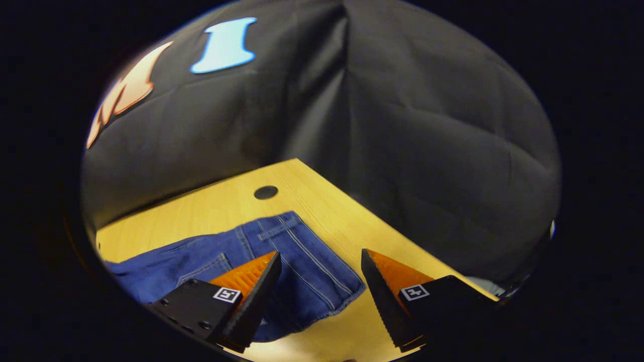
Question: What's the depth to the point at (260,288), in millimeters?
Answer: 81

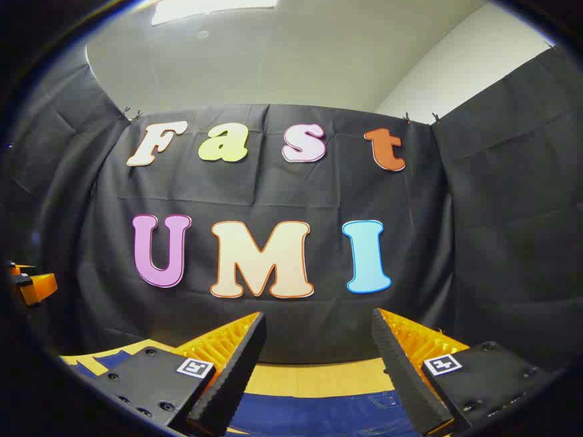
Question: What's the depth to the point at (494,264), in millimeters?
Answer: 585

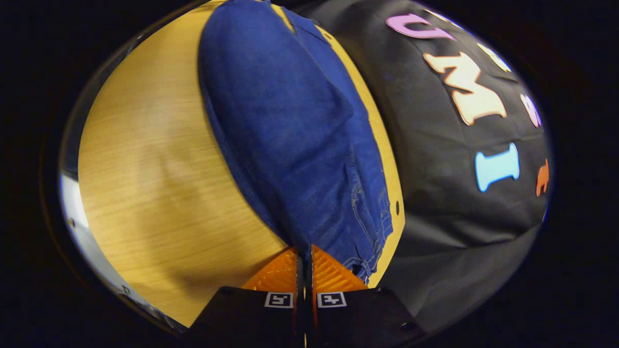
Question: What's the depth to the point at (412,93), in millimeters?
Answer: 482

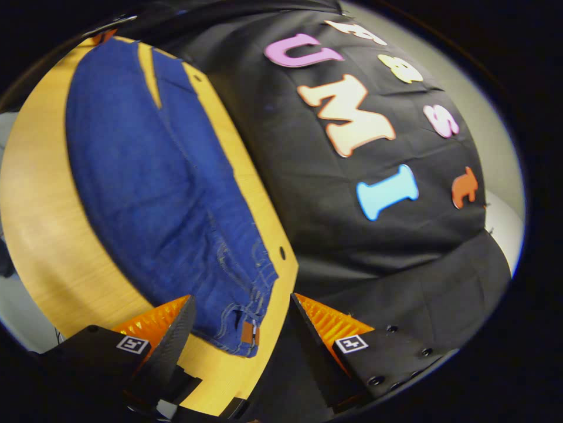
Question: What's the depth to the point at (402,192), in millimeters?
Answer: 721

